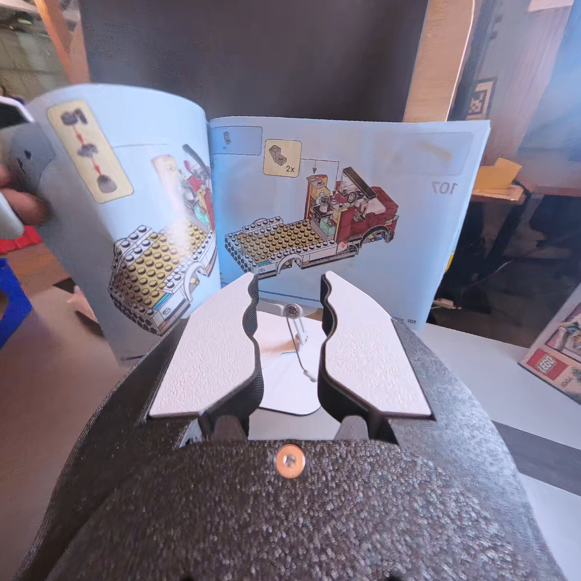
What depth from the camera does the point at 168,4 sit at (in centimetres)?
18.1

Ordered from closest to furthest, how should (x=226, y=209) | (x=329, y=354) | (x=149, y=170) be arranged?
(x=329, y=354) < (x=149, y=170) < (x=226, y=209)

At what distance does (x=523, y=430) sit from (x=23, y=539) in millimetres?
487

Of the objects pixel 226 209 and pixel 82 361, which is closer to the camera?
pixel 226 209

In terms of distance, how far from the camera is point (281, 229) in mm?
181

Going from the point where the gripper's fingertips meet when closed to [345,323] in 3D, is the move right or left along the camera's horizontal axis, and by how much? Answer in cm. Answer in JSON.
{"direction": "right", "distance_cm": 2.1}

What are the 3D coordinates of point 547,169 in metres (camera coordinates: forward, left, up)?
(1.297, -1.368, 0.642)

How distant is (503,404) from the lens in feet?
0.95

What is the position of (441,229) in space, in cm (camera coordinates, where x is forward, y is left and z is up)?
(14.9, -9.2, 3.7)

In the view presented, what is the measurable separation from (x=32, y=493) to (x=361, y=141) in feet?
1.37

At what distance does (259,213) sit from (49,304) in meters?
0.55

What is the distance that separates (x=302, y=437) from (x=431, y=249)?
231mm

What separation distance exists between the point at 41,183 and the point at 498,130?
99.53 inches

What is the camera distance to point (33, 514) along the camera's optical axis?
8.72 inches

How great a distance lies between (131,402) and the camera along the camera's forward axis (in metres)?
0.06

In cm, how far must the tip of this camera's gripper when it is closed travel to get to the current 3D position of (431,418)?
9.9

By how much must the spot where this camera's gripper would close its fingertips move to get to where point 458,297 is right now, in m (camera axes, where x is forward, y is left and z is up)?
(1.459, -1.106, -0.055)

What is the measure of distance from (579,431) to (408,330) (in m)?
0.35

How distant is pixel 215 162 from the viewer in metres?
0.18

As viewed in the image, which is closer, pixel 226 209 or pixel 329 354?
pixel 329 354

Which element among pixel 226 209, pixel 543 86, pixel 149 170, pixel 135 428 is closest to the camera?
pixel 135 428

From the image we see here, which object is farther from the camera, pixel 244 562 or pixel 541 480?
pixel 541 480

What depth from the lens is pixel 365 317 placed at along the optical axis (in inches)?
3.70

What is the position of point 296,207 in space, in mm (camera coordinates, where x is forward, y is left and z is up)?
(174, -4, 59)

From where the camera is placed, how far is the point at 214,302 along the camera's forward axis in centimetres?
10.2

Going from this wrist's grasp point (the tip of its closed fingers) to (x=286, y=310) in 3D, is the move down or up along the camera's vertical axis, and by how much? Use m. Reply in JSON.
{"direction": "down", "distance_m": 0.025}

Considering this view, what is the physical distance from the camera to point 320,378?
0.07 meters
